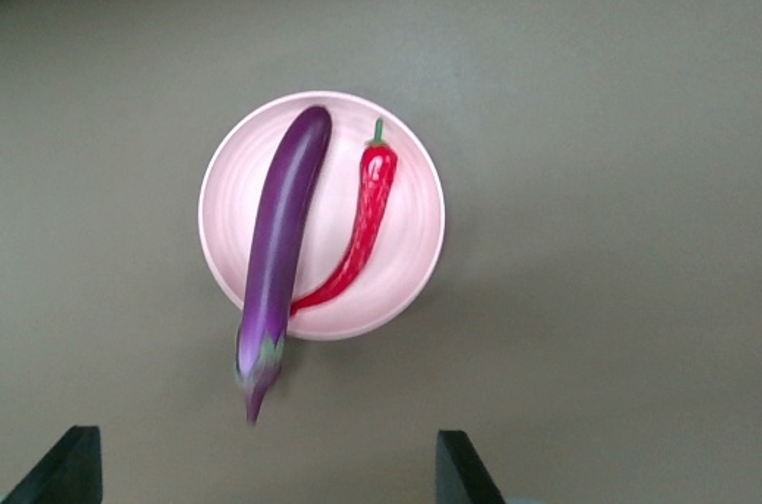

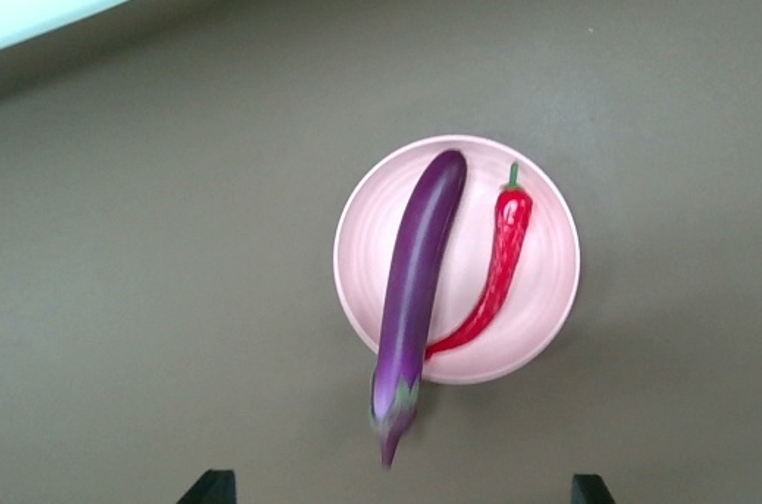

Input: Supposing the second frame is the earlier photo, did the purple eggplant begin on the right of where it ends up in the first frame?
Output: yes
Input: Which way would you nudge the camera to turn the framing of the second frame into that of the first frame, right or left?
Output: right
